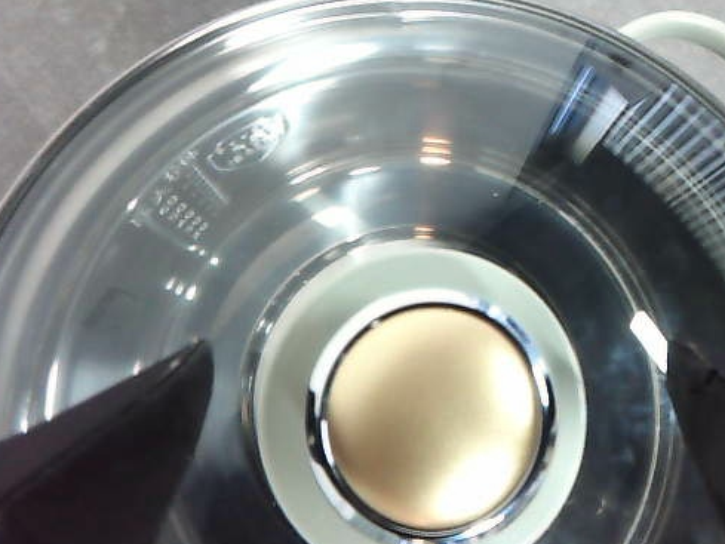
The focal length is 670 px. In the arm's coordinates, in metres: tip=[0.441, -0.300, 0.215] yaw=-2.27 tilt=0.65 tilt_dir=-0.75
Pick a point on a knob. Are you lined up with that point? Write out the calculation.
Knob: pixel (430, 417)
Going straight down, the gripper lands at: (444, 387)
Offset right in the image ~ -0.003 m
Offset up in the image ~ -0.005 m
Image right, in the arm's axes = (cos(yaw), sin(yaw)) = (cos(-2.27), sin(-2.27)) = (-0.644, -0.765)
Image up, in the arm's axes = (-sin(yaw), cos(yaw)) = (0.765, -0.644)
Move = offset right * image right + offset up * image up = -0.003 * (-0.644, -0.765) + (-0.005) * (0.765, -0.644) = (-0.002, 0.006) m
New position = tip + move = (0.441, -0.300) + (-0.002, 0.006) = (0.439, -0.294) m
Length of the move = sqrt((-0.002)**2 + 0.006**2) = 0.006 m
Lined up (within 0.02 m)? 0.006 < 0.02, so yes
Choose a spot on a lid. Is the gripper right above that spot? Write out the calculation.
Lid: pixel (402, 163)
Going straight down, the gripper lands at: (444, 387)
Offset right in the image ~ -0.011 m
Offset up in the image ~ 0.075 m
Image right, in the arm's axes = (cos(yaw), sin(yaw)) = (cos(-2.27), sin(-2.27)) = (-0.644, -0.765)
Image up, in the arm's axes = (-sin(yaw), cos(yaw)) = (0.765, -0.644)
Move = offset right * image right + offset up * image up = -0.011 * (-0.644, -0.765) + 0.075 * (0.765, -0.644) = (0.064, -0.040) m
New position = tip + move = (0.441, -0.300) + (0.064, -0.040) = (0.505, -0.340) m
Length of the move = sqrt(0.064**2 + (-0.040)**2) = 0.075 m
Lined up (within 0.02 m)? 0.075 >= 0.02, so no
